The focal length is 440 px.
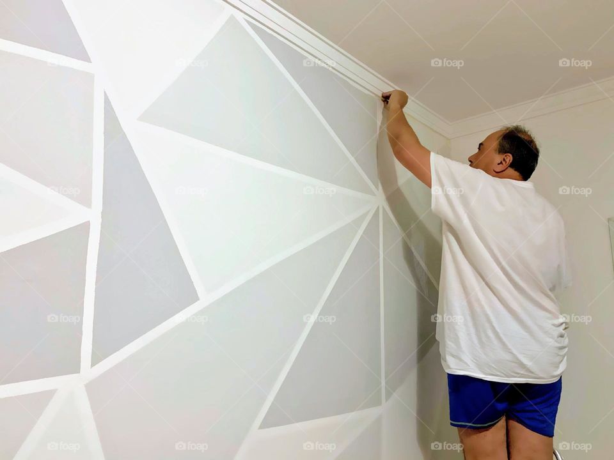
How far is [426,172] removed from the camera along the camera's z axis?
1602 millimetres

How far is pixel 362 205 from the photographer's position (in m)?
1.75

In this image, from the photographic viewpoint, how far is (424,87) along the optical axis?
2.03m

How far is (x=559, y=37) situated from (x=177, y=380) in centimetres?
179

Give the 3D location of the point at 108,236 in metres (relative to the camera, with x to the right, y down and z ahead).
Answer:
(-0.46, 0.02, 1.02)

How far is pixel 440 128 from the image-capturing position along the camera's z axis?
2.35 m

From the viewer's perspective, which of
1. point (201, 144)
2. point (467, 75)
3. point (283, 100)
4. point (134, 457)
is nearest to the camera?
point (134, 457)

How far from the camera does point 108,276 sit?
100 centimetres

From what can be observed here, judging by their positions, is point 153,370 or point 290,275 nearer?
point 153,370

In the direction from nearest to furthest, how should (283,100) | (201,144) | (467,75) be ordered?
(201,144) < (283,100) < (467,75)

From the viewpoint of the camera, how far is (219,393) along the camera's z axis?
3.87 ft

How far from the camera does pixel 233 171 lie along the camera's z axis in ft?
4.29

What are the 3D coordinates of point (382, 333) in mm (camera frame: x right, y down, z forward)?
(304, 421, 1763)

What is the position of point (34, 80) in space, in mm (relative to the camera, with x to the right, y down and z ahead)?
(-593, -325, 947)

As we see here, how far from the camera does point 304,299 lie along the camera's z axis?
1.46 m

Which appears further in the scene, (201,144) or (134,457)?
(201,144)

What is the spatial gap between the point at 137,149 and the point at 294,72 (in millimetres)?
705

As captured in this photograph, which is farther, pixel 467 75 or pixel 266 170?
pixel 467 75

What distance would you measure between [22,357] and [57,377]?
0.27 ft

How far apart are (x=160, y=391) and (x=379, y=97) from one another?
1.49m

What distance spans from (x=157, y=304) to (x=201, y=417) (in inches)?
12.6

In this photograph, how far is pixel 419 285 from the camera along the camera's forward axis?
2.03 meters

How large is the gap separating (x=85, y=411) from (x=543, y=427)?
1502mm
